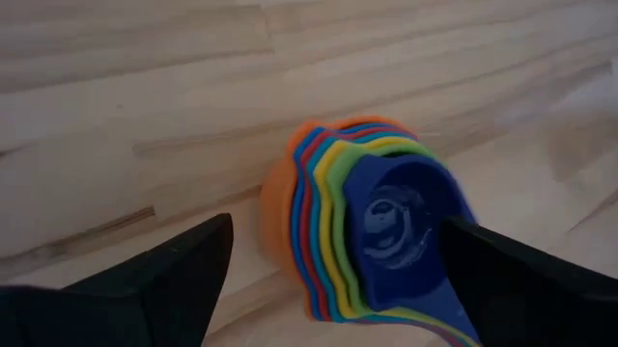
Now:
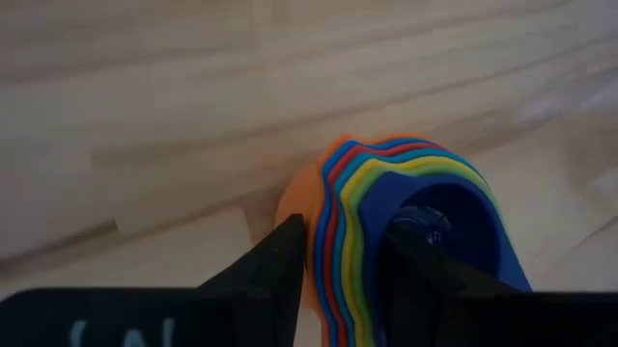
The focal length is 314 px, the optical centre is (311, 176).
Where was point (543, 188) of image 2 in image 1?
[528, 180]
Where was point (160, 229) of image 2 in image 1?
[190, 215]
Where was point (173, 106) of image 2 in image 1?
[200, 105]
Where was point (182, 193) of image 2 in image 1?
[209, 182]
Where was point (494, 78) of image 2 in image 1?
[477, 81]
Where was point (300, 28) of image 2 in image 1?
[307, 38]
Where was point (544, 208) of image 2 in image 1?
[531, 199]
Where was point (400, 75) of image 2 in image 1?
[394, 79]
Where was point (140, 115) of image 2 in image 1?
[172, 112]
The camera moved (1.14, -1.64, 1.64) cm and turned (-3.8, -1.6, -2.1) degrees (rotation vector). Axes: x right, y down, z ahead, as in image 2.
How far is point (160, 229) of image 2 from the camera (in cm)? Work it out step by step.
Match in image 1: (190, 215)
Lens distortion: small
Without the rotation = (190, 215) rotated by (3.8, 1.6, 2.1) degrees = (200, 189)
Shift in x = 200 − 160 = 40 px
Pixels from centre = 200 − 311 = -111 px
Depth = (focal length × move right − pixels from centre × move ahead) ÷ shift = (314 × 1.14 − (-111) × 1.64) ÷ 40 = (357.96 − (-182.04)) ÷ 40 = 540 ÷ 40 = 13.5 cm
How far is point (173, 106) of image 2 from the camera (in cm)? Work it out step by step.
Match in image 1: (200, 105)
Lens distortion: small
Without the rotation = (200, 105) rotated by (3.8, 1.6, 2.1) degrees = (211, 80)
Shift in x = 211 − 173 = 38 px
Pixels from centre = 211 − 311 = -100 px
Depth = (focal length × move right − pixels from centre × move ahead) ÷ shift = (314 × 1.14 − (-100) × 1.64) ÷ 38 = (357.96 − (-164)) ÷ 38 = 521.96 ÷ 38 = 13.7 cm
